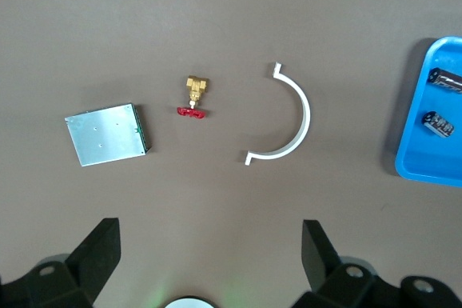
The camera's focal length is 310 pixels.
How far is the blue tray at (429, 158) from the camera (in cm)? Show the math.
Real span ≈ 26.3 cm
Edges: (438, 183), (459, 38)
Apparent span = sqrt((459 - 438)^2 + (183 - 38)^2) = 147 px
Distance = focal length * real span / apparent span = 310 * 26.3 / 147 = 55.5 cm
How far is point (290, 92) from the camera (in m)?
0.58
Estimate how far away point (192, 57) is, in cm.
56.8
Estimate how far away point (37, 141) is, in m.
0.62
